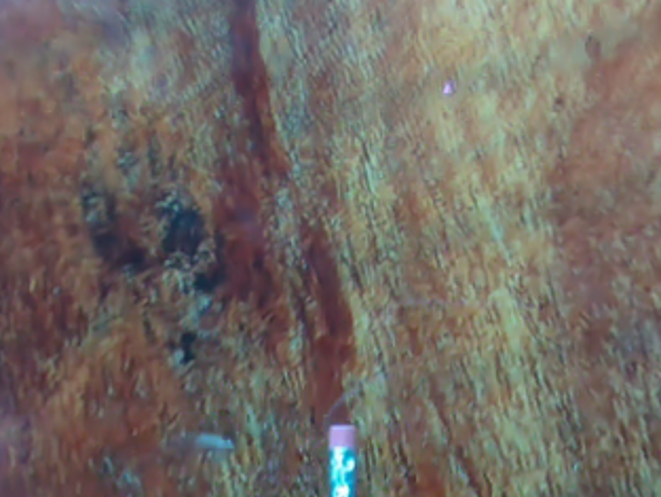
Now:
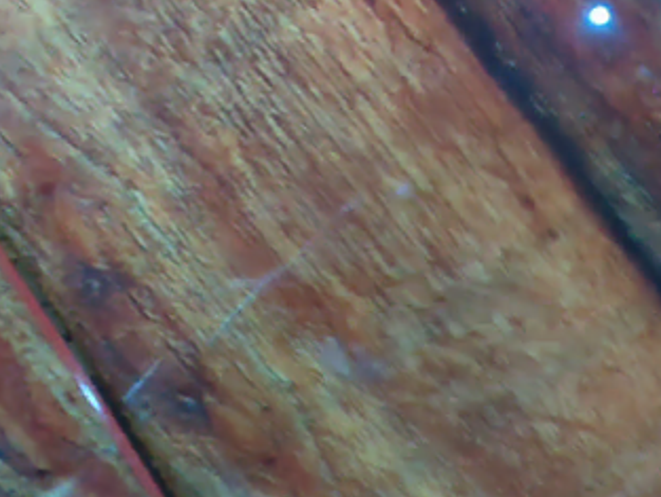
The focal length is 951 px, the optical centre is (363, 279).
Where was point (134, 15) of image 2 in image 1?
[619, 379]
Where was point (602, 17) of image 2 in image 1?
out of view
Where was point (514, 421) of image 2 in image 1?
out of view
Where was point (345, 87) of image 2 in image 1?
out of view
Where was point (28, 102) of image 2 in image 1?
[451, 421]
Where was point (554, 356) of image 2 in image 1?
out of view
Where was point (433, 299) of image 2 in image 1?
out of view
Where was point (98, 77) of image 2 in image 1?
[545, 428]
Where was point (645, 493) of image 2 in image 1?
out of view
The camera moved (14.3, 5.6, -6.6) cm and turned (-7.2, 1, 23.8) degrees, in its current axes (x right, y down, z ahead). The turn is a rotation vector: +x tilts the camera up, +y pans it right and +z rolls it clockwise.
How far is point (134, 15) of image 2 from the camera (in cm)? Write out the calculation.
Same point in image 1: (619, 379)
Lens distortion: small
Without the rotation = (619, 379) rotated by (7.2, -1, -23.8) degrees = (596, 154)
Parallax in x = 596 − 134 = 462 px
Pixels from centre = 596 − 363 = 233 px
Depth = (focal length × move right − pixels from centre × move ahead) ÷ parallax = (951 × 14.3 − 233 × (-6.6)) ÷ 462 = (13599.3 − (-1537.8)) ÷ 462 = 15137.1 ÷ 462 = 32.8 cm
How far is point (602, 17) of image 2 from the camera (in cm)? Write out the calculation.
Same point in image 1: out of view, so can't triangulate
Depth ≈ 32.7 cm
